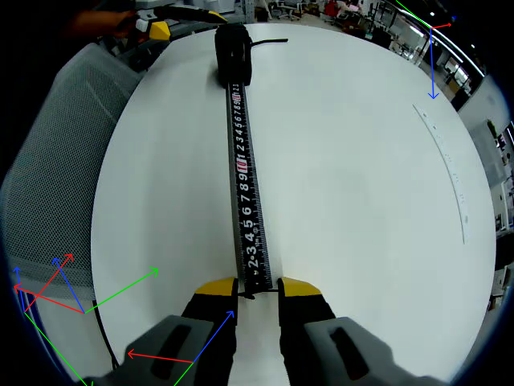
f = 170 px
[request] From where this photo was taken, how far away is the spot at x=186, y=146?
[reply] 6 inches
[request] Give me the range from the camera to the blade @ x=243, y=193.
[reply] 6 inches
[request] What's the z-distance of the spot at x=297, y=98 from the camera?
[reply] 7 inches
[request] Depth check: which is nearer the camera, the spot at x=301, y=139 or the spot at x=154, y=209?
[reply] the spot at x=154, y=209
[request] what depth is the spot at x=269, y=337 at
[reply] 4 inches
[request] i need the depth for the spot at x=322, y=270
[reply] 5 inches
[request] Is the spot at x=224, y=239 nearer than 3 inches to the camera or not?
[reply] no
